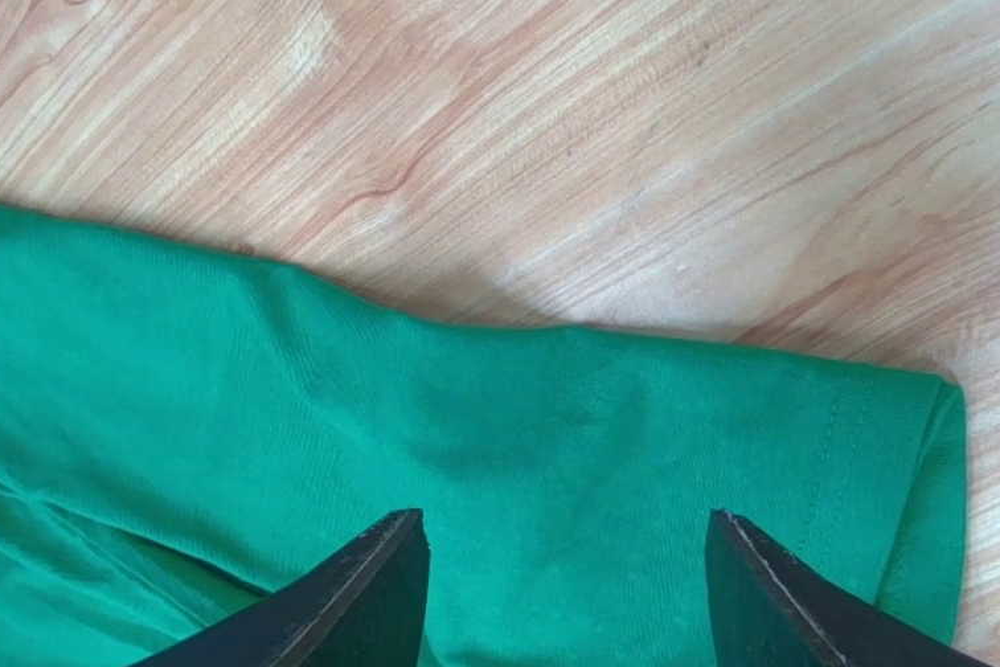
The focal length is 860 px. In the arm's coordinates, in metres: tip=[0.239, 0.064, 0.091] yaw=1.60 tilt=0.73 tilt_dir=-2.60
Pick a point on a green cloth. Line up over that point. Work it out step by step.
Green cloth: pixel (80, 418)
Where the gripper would land: (685, 428)
Error right in the image ~ -0.224 m
Error up in the image ~ -0.018 m
Image right, in the arm's axes = (cos(yaw), sin(yaw)) = (cos(1.60), sin(1.60)) = (-0.029, 1.000)
Image up, in the arm's axes = (-sin(yaw), cos(yaw)) = (-1.000, -0.029)
Move = error right * image right + error up * image up = -0.224 * (-0.029, 1.000) + (-0.018) * (-1.000, -0.029) = (0.024, -0.223) m
New position = tip + move = (0.239, 0.064) + (0.024, -0.223) = (0.263, -0.159) m
Distance to move = sqrt(0.024**2 + (-0.223)**2) = 0.224 m
Lined up to begin with (within 0.02 m)? 0.224 >= 0.02, so no
